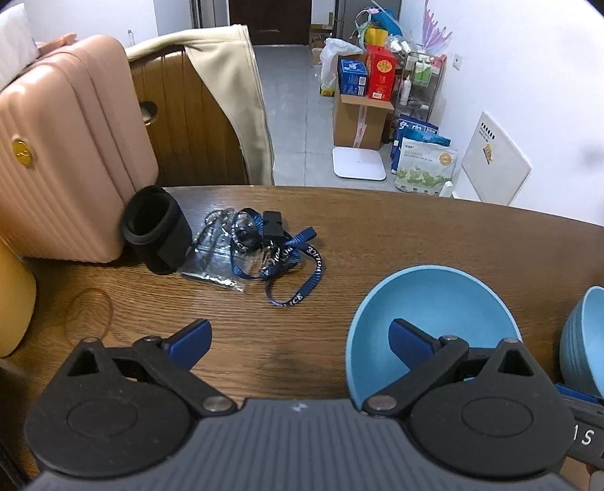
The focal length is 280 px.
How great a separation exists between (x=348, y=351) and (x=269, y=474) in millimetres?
135

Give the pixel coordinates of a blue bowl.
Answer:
[434,302]

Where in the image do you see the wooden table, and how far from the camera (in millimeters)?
(378, 234), 316 millimeters

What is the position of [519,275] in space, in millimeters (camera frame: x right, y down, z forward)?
(284, 31, 286)

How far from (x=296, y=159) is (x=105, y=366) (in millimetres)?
1669

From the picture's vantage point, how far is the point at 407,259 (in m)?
0.296

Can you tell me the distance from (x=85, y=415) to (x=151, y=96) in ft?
1.573

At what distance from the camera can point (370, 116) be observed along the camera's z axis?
150.1 cm

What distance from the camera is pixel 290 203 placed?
0.341 metres

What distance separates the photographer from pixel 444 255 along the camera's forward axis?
0.989 feet

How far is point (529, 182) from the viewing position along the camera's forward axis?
75.9 cm

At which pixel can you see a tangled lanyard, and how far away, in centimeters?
[279, 257], 27.1 centimeters

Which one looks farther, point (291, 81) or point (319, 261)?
point (291, 81)

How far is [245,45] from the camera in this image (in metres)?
0.330

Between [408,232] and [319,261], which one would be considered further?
[408,232]

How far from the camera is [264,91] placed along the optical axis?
2.284 metres

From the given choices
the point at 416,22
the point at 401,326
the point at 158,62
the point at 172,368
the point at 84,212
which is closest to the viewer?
the point at 172,368

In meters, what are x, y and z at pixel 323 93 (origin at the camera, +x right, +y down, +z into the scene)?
(0.191, -1.373, 2.168)

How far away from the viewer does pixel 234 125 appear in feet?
1.310

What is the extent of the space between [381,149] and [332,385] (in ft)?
5.747

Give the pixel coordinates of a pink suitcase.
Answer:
(64, 151)

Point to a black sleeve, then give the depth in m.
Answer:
(157,229), 0.234 m
